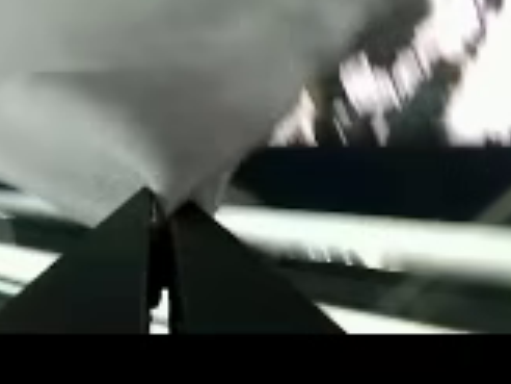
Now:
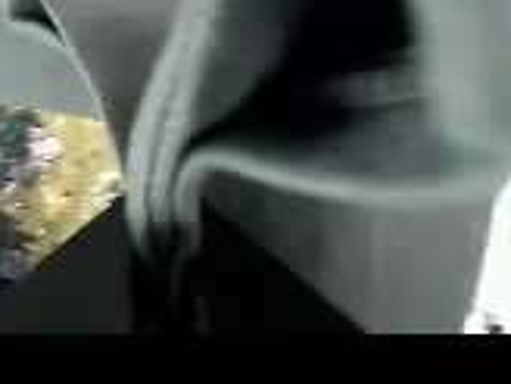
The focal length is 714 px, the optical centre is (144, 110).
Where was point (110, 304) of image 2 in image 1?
on the gripper
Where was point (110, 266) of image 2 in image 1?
on the gripper
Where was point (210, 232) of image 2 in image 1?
on the gripper
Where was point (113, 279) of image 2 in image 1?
on the gripper
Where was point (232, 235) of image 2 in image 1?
on the gripper
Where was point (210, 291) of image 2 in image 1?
on the gripper
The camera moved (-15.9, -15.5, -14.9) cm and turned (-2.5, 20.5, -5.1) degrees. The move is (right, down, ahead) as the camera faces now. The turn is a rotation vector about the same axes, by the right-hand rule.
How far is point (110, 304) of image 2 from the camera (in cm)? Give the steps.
In image 1: it moves with the camera, so can't triangulate
Estimated depth ≈ 10.9 cm
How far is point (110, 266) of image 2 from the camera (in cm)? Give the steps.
In image 1: it moves with the camera, so can't triangulate
Estimated depth ≈ 11.9 cm
